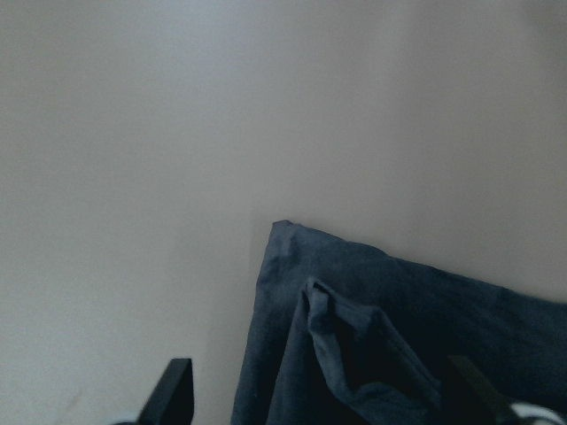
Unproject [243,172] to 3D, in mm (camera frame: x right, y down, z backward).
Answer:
(-31, -33, -314)

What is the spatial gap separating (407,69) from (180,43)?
18.9 cm

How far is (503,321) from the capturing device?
0.279m

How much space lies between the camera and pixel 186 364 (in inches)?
4.88

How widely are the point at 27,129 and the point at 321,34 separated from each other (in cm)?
24.7

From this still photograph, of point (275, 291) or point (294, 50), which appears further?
point (294, 50)

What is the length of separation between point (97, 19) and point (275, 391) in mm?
325

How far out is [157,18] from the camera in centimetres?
34.9

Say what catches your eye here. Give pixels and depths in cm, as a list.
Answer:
- clothes (399, 293): 28.2 cm

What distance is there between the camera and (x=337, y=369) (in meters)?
0.253

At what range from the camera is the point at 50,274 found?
28.2 centimetres

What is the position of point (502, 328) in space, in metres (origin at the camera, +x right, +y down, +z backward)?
(0.148, 0.077, -0.279)

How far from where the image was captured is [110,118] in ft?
1.064

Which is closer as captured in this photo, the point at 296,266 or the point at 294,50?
the point at 296,266

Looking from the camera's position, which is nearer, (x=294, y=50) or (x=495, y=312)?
(x=495, y=312)

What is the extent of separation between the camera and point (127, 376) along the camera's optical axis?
267mm

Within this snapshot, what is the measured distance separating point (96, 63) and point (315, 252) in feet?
0.773

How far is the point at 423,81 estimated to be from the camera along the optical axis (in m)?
0.330
